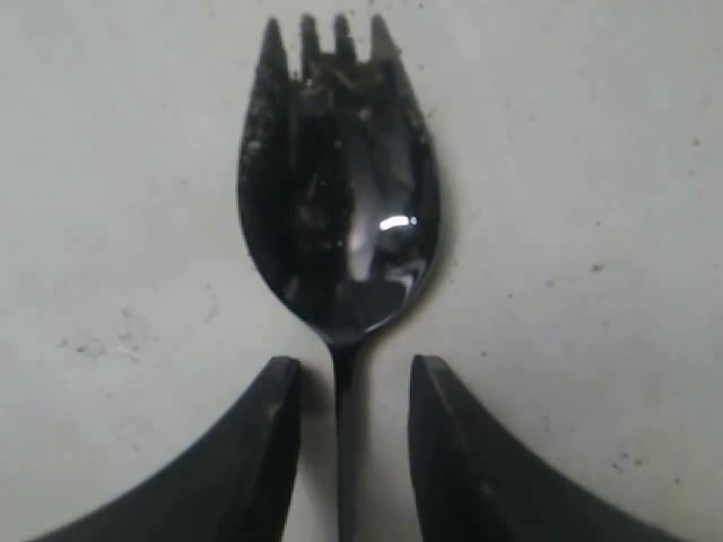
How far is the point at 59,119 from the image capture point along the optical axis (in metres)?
0.114

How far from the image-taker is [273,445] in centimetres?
8.6

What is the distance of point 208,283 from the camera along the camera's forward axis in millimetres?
121

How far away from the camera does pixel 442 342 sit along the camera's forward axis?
0.119 metres

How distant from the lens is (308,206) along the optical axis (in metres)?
0.105

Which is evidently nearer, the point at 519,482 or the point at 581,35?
the point at 519,482

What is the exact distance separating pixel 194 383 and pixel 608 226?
0.096m

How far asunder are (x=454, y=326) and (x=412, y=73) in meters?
0.052

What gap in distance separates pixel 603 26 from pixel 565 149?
0.071 feet

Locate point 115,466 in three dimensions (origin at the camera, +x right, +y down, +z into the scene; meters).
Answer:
(-0.061, 0.054, 0.140)

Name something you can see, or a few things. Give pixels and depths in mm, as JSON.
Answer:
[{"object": "spoon", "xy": [339, 213], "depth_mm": 105}]

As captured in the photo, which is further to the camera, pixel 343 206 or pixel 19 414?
pixel 19 414

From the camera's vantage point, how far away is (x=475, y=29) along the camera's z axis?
100 millimetres

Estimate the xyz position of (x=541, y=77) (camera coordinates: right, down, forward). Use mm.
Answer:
(33, -31, 101)

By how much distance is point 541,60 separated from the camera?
0.100 m

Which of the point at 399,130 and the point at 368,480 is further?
the point at 368,480

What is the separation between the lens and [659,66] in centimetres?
9.8
